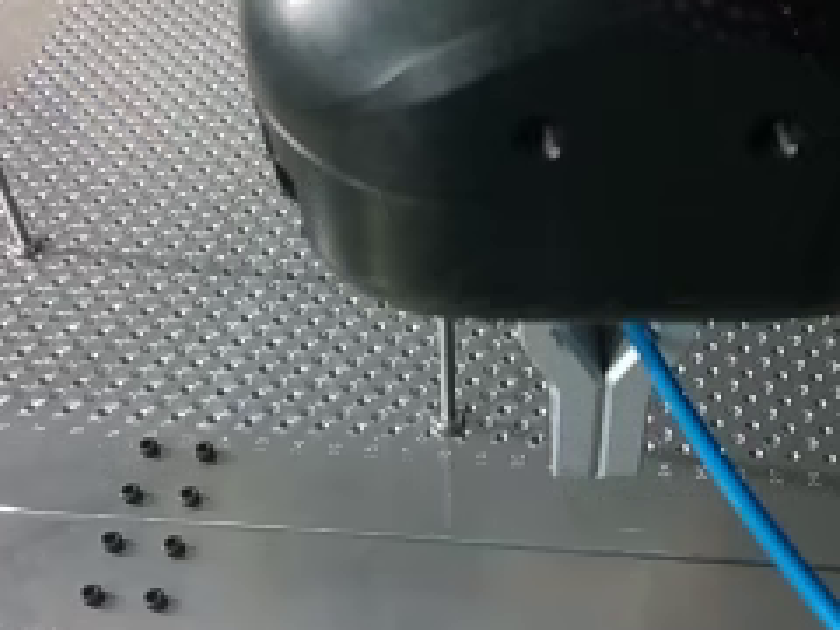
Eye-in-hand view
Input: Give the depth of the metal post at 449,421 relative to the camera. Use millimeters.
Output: About 586 mm.
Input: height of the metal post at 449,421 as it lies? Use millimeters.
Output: It's 70 mm tall.
